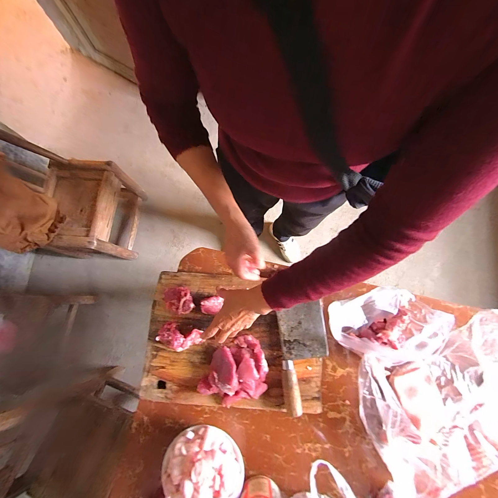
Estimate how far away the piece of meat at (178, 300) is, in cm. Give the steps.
Endpoints: (163, 298), (193, 298)
Real size ≈ 6.8 cm
Apparent size = 193 − 163 = 30 px
Focal length ≈ 220 px
Depth = focal length × real size / apparent size = 220 × 6.8 / 30 = 49.9 cm
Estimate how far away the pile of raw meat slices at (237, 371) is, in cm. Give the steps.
Endpoints: (234, 338), (234, 403)
Real size ≈ 13.5 cm
Apparent size = 403 − 338 = 65 px
Depth = focal length × real size / apparent size = 220 × 13.5 / 65 = 45.7 cm
